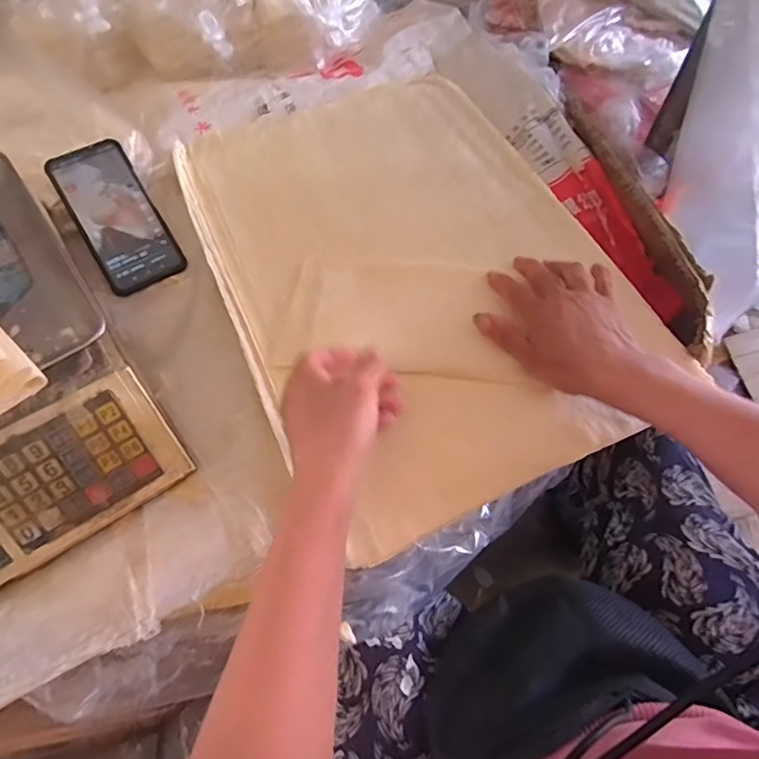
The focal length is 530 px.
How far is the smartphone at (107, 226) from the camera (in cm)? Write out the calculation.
Edges: (77, 149), (154, 283)
Actual span across the line of sight ≈ 15.5 cm
Apparent span = √((154 − 77)² + (283 − 149)²) = 155 px
Distance from the camera = focal length × actual span ÷ apparent span = 530 × 15.5 ÷ 155 = 53.0 cm
